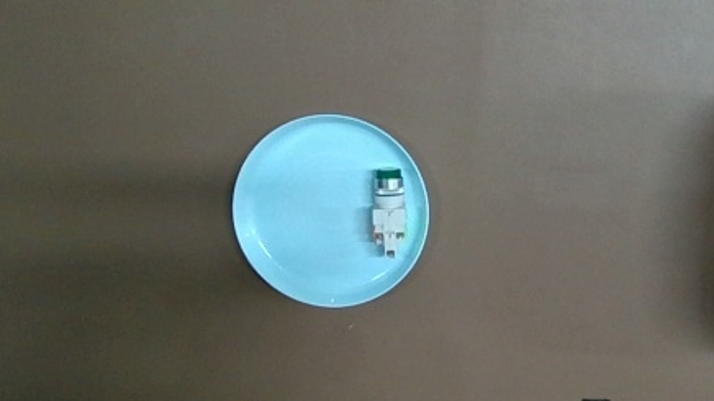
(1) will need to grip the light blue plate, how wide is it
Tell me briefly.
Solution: The light blue plate has a width of 185 mm.
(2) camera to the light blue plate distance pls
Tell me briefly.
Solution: The light blue plate is at a depth of 605 mm.
